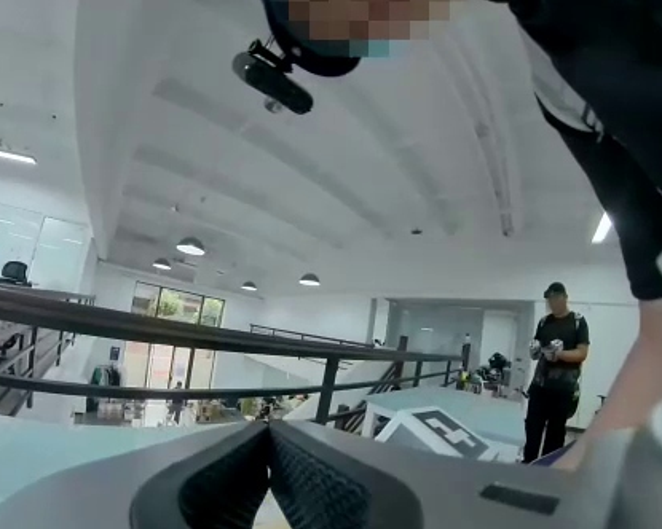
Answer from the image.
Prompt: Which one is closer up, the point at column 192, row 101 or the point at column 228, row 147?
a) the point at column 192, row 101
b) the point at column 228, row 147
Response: a

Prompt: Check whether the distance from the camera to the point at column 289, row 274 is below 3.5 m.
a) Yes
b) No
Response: b

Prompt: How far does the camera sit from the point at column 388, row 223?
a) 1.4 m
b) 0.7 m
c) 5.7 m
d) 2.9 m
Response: c

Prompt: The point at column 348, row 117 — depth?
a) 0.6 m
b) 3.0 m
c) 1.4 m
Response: b

